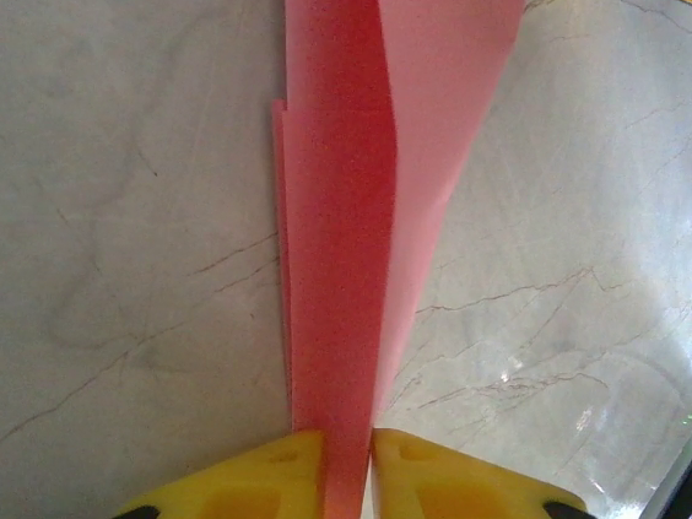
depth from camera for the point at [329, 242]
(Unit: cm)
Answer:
Maybe 8.2 centimeters.
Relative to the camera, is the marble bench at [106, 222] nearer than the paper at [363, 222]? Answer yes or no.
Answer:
yes
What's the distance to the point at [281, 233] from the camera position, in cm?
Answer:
Maybe 8.1 centimeters.
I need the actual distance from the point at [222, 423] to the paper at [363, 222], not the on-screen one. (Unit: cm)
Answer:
Estimated: 4.2 centimeters.
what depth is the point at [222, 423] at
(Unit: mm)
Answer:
The depth is 80 millimeters.
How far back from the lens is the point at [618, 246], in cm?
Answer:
It's 16.9 centimeters away.
